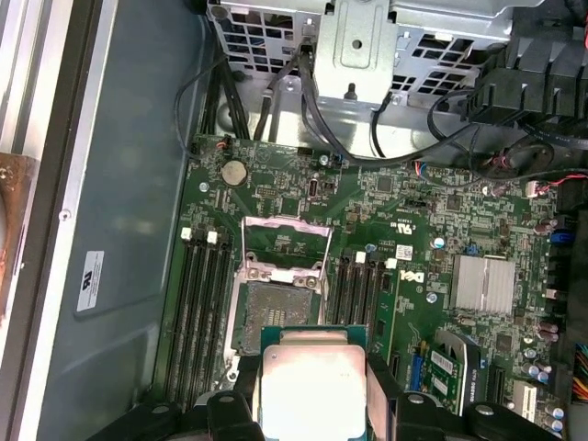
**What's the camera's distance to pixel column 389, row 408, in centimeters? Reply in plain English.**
Its depth is about 11.1 cm.

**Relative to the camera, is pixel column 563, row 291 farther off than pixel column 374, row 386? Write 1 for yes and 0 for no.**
1

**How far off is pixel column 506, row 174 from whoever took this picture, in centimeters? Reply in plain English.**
Maybe 29.6 cm.

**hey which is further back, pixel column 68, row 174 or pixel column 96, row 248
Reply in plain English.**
It would be pixel column 96, row 248.

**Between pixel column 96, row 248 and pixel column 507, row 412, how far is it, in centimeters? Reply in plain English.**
It comes to 18.3 cm.

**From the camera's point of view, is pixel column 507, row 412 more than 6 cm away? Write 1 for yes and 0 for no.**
1

